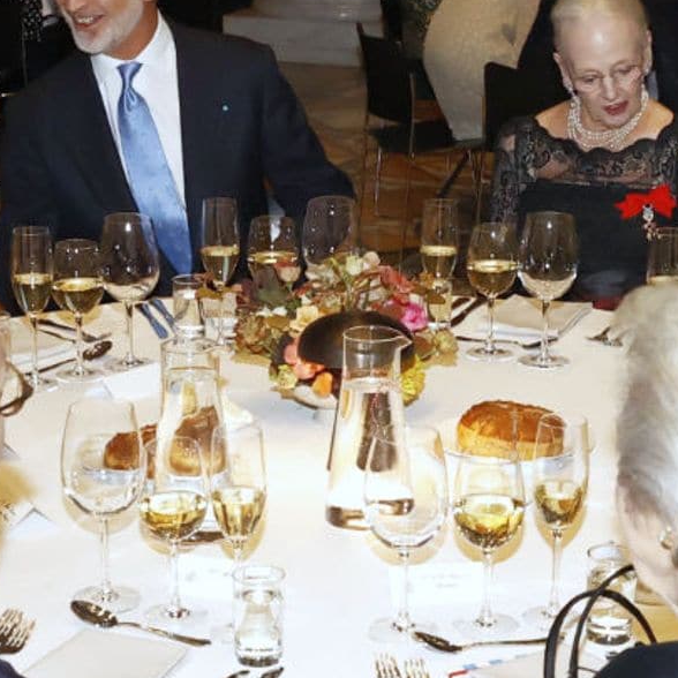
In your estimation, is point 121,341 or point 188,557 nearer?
point 188,557

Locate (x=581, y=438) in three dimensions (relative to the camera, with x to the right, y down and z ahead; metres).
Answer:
(0.31, 0.13, 2.20)

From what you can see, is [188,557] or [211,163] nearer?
[188,557]

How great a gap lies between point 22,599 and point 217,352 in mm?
750

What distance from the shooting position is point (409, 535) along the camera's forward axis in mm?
2099

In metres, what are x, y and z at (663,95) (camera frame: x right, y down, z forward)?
(1.01, -0.75, 5.42)

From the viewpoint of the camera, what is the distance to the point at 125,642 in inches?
81.2

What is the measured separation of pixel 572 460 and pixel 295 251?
3.72ft

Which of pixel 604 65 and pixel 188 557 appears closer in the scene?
pixel 188 557

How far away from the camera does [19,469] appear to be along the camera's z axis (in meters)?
2.55

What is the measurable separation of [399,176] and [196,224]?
3.71 meters

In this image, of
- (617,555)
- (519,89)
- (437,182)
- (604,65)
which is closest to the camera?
(617,555)

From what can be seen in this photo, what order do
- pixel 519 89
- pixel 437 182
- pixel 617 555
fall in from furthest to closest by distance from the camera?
pixel 437 182
pixel 519 89
pixel 617 555

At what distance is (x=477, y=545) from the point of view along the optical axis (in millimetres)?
2145

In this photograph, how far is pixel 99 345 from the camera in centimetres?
314

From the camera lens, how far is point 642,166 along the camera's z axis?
3864 mm

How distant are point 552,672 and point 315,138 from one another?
250cm

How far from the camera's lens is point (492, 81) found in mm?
5432

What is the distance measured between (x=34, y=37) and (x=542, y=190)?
3930mm

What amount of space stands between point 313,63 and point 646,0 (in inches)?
196

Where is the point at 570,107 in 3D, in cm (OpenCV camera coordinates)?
(52, -52, 397)

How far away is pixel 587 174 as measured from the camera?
391 cm

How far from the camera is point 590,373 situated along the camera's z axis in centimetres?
302
